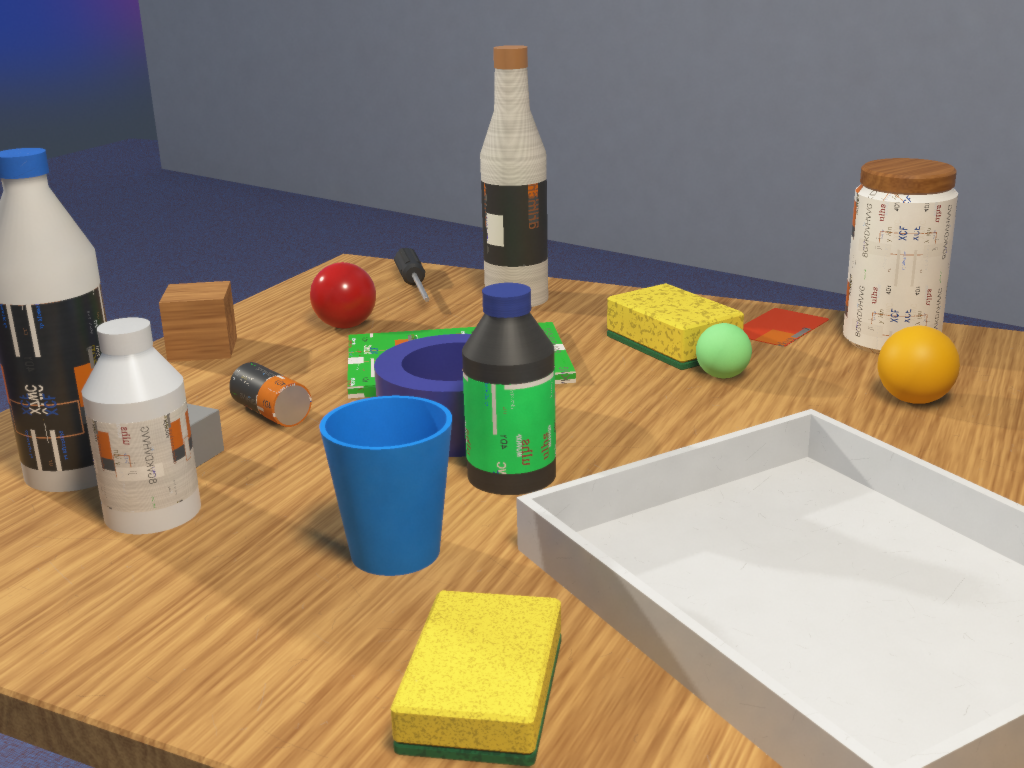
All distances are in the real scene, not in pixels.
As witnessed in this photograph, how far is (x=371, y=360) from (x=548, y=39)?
11.574ft

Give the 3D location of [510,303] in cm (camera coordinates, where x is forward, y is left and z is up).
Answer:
(70.9, 0.1, 4.9)

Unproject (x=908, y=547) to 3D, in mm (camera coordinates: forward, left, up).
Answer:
(664, -224, -93)

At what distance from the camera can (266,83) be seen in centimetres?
529.7

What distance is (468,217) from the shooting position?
15.628ft

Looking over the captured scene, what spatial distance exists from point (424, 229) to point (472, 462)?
4049mm

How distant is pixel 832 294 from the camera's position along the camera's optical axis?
3.814 meters

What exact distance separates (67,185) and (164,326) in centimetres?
516.1

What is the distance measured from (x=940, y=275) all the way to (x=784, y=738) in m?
0.538

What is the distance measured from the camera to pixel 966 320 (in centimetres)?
354.7

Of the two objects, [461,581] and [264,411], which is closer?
[461,581]

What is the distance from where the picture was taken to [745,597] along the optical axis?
62.1cm

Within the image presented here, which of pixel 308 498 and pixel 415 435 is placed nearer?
pixel 415 435

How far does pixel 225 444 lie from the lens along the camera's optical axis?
825mm

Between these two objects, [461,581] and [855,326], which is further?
[855,326]

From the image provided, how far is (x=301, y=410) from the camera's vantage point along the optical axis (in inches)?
33.52

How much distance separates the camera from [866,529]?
68.4cm

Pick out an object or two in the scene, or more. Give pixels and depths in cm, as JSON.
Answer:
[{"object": "jar", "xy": [899, 249], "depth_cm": 91.3}, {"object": "screwdriver", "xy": [411, 269], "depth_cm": 115.1}]
